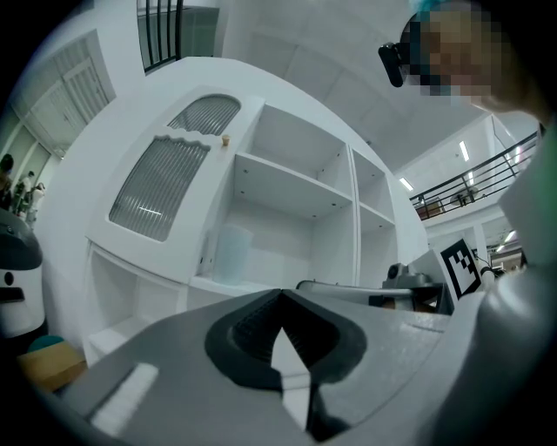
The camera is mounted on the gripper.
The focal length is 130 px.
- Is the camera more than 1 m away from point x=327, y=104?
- Yes
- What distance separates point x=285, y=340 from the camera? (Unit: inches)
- 16.3 in or so.
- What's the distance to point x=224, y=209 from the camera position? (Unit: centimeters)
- 40.6 cm, roughly.
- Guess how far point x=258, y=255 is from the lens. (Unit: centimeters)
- Depth: 48.8 cm.
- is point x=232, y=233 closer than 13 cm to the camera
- No
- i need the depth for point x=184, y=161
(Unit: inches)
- About 9.9 in from the camera.
